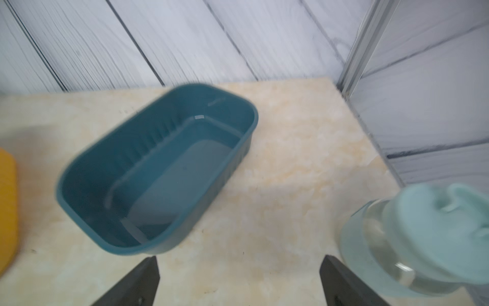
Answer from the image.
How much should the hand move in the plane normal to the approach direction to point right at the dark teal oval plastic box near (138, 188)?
It's 146 millimeters to the left and 52 millimeters down.
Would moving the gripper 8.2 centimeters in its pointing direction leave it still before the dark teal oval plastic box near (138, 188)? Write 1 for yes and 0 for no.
1
